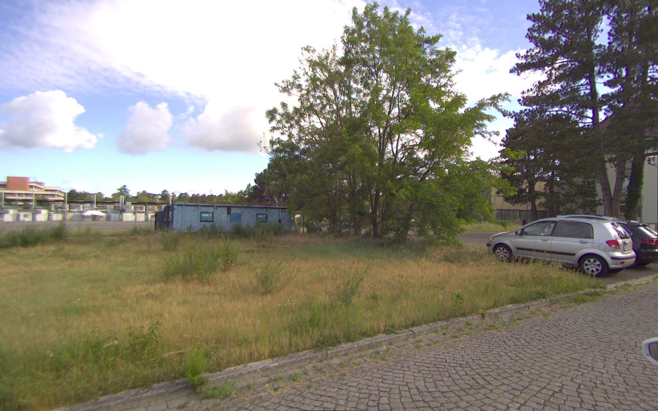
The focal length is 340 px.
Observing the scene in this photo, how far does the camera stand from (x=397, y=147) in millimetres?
14727

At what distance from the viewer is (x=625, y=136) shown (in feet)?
79.6

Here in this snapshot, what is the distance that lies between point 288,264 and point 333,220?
619 centimetres

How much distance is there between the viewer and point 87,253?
11.3m

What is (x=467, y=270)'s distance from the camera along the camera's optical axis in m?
8.52

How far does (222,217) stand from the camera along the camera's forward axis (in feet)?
58.5

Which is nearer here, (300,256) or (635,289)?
(635,289)

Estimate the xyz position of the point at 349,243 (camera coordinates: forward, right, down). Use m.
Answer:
(12.64, 0.66, 1.27)

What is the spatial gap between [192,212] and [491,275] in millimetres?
14320

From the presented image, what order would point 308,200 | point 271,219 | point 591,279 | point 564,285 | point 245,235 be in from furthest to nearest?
point 271,219 > point 308,200 > point 245,235 > point 591,279 > point 564,285

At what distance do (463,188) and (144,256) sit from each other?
1101 cm

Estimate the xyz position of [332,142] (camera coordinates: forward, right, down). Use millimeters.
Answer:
(14100, 25, -2626)

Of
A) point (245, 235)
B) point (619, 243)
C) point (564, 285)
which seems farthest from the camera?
point (245, 235)

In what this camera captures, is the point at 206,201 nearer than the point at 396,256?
No

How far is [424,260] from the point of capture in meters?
10.1

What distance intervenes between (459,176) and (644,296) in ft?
21.3

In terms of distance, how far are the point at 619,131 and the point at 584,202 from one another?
29.3 meters

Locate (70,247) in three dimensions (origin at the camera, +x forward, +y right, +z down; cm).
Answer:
(1215, -939, 138)

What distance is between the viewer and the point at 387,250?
1128 centimetres

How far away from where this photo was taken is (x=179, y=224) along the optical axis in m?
16.6

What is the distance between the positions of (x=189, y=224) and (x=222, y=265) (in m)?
9.33

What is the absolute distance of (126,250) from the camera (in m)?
11.9

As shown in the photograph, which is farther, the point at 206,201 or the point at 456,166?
the point at 206,201
